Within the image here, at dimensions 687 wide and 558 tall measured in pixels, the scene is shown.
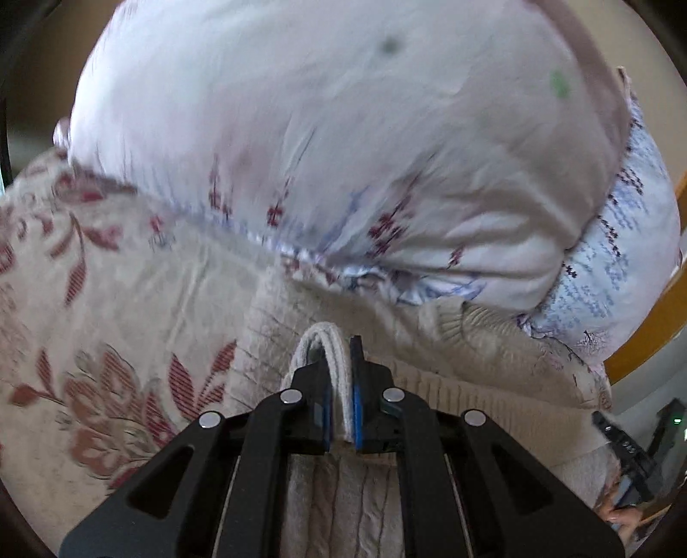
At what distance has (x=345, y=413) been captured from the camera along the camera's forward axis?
0.08 m

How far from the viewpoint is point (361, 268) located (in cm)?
20.0

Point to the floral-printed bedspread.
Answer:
(107, 301)

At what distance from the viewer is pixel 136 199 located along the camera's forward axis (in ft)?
0.52

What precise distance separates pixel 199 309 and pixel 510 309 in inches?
9.80

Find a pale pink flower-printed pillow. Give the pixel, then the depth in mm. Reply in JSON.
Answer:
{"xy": [344, 150], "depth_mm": 118}

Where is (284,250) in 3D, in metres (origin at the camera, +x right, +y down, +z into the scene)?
(-0.042, -0.022, 0.190)

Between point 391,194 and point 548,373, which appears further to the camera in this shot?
point 548,373

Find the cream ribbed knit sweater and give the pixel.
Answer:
[481, 386]

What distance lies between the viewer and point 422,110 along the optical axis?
0.332 feet

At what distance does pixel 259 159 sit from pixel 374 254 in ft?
0.30

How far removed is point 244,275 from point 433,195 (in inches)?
5.03

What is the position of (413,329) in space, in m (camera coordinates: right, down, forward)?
(0.053, 0.036, 0.188)

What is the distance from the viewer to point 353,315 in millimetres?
169

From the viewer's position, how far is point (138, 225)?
0.487 ft

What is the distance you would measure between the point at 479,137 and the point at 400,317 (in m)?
0.13

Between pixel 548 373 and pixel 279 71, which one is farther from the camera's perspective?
pixel 548 373

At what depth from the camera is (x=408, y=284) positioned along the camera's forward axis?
0.700ft

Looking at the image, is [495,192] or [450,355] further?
[450,355]

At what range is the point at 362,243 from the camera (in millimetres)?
161
